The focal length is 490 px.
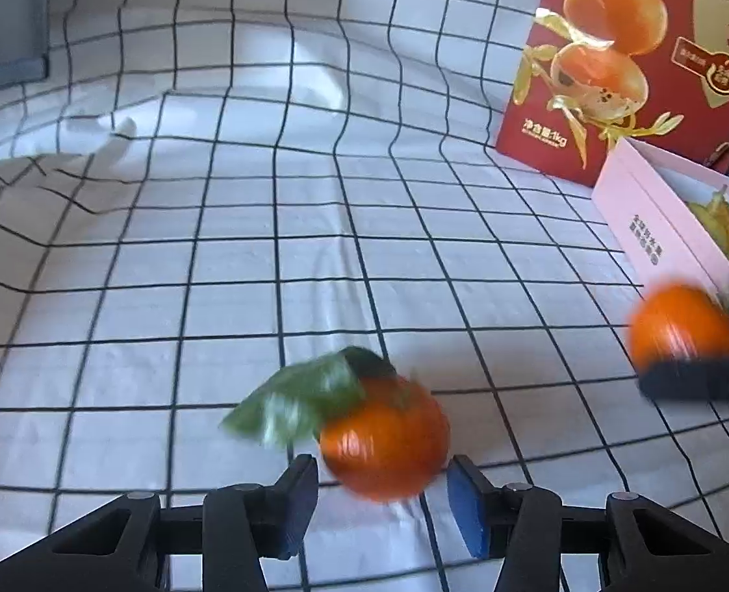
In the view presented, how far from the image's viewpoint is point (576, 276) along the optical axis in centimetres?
29.7

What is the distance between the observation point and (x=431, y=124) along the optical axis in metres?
0.397

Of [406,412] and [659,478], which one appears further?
[659,478]

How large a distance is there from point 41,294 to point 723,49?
540mm

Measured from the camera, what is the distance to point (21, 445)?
159 mm

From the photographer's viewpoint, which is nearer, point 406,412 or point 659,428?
point 406,412

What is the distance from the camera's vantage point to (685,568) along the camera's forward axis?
2.19 inches

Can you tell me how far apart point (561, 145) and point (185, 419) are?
37.4 centimetres

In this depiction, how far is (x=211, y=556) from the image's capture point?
6.9 centimetres

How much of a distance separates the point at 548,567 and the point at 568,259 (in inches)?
10.93

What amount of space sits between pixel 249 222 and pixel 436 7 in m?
0.272

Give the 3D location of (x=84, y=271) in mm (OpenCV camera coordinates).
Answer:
(-157, -18, 241)

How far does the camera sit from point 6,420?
165 millimetres

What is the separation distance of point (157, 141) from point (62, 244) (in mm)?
110

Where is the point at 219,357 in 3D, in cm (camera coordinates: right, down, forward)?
(-6.5, 2.7, 21.0)

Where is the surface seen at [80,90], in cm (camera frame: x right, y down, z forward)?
(-23.0, -17.3, 32.3)

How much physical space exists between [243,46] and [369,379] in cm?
31.1

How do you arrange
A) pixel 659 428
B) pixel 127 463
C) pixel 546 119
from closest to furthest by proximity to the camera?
pixel 127 463
pixel 659 428
pixel 546 119

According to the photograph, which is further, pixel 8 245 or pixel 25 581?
pixel 8 245

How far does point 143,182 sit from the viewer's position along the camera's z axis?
0.315 metres

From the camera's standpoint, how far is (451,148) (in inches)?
16.16

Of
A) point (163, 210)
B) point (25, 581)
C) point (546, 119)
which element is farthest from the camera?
point (546, 119)

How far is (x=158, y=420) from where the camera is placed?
0.181 metres
